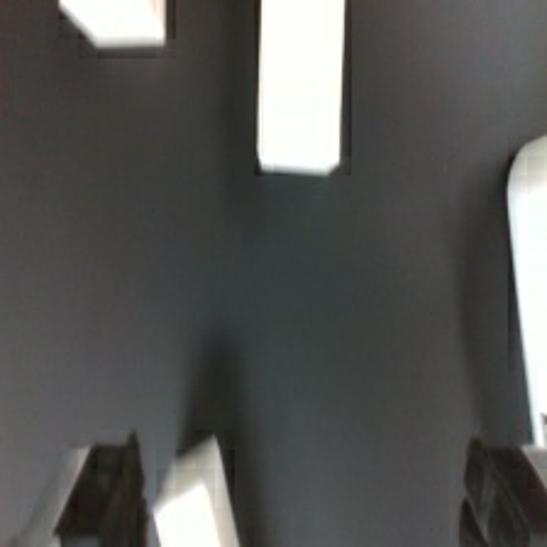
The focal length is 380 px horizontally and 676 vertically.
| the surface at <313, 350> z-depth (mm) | 171 |
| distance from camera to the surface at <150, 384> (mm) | 170 |
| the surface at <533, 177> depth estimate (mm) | 167 |
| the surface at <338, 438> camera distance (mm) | 172 |
